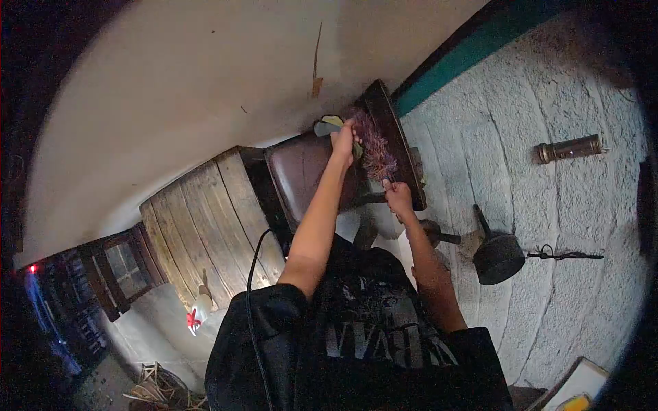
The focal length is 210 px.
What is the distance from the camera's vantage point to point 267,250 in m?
0.789

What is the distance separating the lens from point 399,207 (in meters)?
0.503

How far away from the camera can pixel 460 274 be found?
0.853m

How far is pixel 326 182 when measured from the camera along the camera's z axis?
0.433m

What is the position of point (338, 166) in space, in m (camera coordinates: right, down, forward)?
(0.012, -0.091, 0.451)

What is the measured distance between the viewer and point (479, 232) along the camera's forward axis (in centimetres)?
65.2

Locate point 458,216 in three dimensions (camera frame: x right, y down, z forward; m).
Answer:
(0.532, 0.035, 0.772)

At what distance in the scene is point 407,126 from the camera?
0.928 meters

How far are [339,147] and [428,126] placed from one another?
1.725ft

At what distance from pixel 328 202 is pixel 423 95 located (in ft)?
2.036

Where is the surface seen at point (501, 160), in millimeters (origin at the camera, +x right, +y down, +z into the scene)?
(495, -141, 456)

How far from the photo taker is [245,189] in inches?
29.33

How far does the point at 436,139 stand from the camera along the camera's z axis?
29.75 inches

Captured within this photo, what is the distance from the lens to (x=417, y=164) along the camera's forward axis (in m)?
0.812

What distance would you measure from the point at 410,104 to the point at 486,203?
1.697 ft
